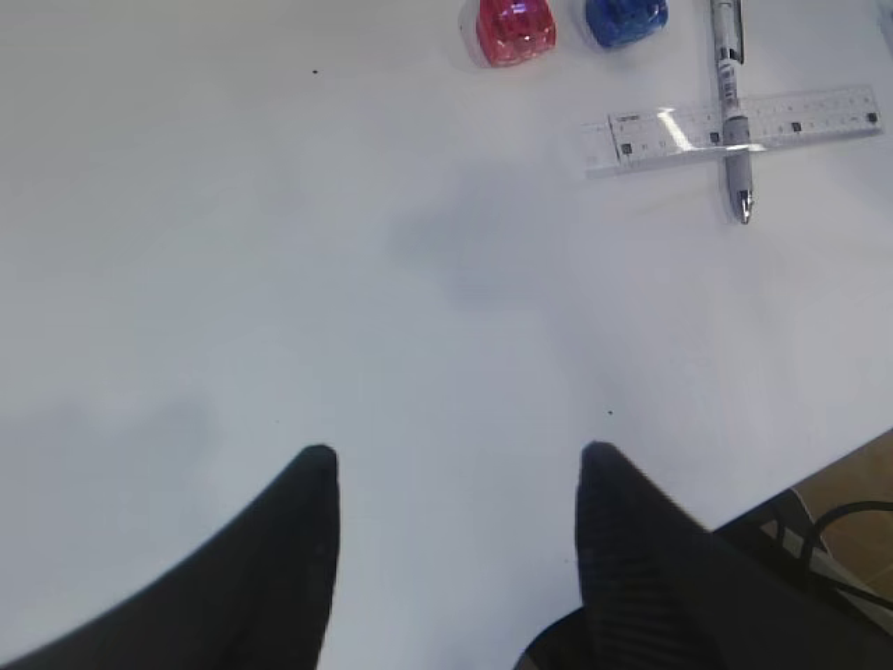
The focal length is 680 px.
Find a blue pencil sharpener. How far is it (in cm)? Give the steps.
Pixel: (618, 21)
Edge pixels: (588, 24), (664, 24)
Apparent span = 664 - 588 = 76 px
Physical span ~ 3.9 cm
Distance = focal length * physical span / apparent span = 680 * 3.9 / 76 = 34.9 cm
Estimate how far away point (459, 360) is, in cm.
32.8
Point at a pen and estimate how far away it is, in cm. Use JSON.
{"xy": [743, 182], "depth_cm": 35.1}
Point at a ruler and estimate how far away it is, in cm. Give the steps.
Pixel: (664, 136)
Edge pixels: (583, 148), (876, 106)
Apparent span = sqrt((876 - 583)**2 + (148 - 106)**2) = 296 px
Physical span ~ 16.4 cm
Distance = focal length * physical span / apparent span = 680 * 16.4 / 296 = 37.7 cm
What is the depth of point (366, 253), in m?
0.336
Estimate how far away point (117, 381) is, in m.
0.314
